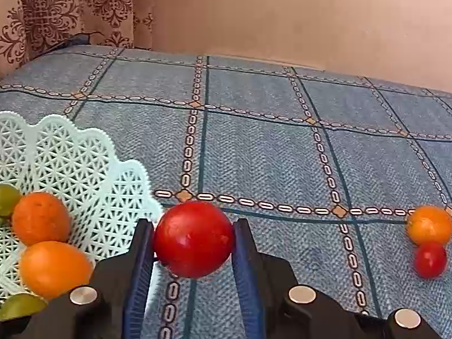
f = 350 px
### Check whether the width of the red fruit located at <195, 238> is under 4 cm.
Yep.

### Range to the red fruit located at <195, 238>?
11.2 cm.

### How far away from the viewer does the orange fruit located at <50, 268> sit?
16.9 cm.

